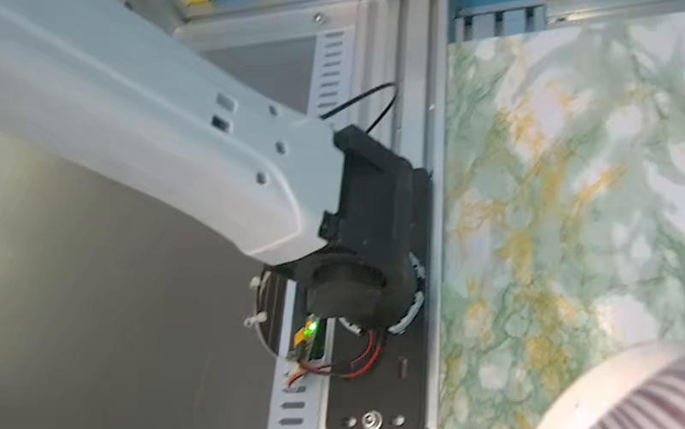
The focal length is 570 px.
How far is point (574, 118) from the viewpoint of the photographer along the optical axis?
0.447 m

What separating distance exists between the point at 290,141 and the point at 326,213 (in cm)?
3.8

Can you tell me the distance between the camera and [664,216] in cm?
38.3

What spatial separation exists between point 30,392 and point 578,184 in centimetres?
47.0

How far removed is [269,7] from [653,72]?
38.3cm

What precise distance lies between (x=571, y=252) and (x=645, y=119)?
12.3cm

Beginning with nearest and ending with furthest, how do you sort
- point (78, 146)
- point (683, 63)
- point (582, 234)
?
point (78, 146) < point (582, 234) < point (683, 63)

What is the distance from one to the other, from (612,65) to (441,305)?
238 mm

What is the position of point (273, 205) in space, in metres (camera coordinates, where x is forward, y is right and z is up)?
(0.288, -0.029, 0.003)

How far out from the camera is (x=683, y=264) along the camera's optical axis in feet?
1.189

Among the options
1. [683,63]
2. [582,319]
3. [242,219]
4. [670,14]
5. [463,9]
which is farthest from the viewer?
[463,9]

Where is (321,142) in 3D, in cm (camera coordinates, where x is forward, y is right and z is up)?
(31.9, -0.7, 3.5)

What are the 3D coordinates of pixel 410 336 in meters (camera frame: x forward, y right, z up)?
(0.411, 0.052, -0.083)

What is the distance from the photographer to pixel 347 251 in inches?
12.49

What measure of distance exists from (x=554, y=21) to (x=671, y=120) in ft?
0.525

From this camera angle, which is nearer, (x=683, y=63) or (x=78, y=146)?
(x=78, y=146)

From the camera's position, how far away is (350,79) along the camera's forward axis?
0.552m

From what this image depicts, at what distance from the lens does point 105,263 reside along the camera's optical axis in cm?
56.1

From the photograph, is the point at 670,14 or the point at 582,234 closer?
the point at 582,234

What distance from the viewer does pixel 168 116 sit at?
0.858 feet

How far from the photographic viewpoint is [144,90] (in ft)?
0.844

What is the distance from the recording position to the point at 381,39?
55.8cm

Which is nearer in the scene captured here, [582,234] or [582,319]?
[582,319]
